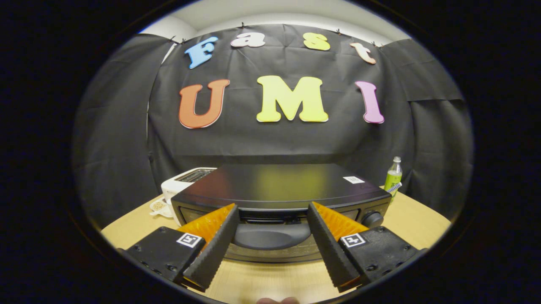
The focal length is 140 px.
Along the viewing direction, how far away is the surface at (161, 201)? In cm, please. Return JSON. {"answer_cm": 37.5}
The surface at (191, 181) is how far from the camera? In cm, please. Return JSON. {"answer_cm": 31.4}
I'd like the distance from the camera to the surface at (259, 152). In cm, please. Return JSON. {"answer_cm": 59.4}
Of the surface at (243, 154) and the surface at (318, 171), which is a longer way from the camera? Return JSON. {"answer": "surface at (243, 154)"}
What distance separates the surface at (247, 59) from the camera? In cm, please. Return JSON. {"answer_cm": 59.7}
I want to know how far the surface at (354, 107) is from the camera. In cm, please. Return JSON. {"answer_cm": 58.8}
Estimate the distance that separates the surface at (243, 154) and the surface at (354, 107). In cm, please. Return JSON. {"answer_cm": 61.9}
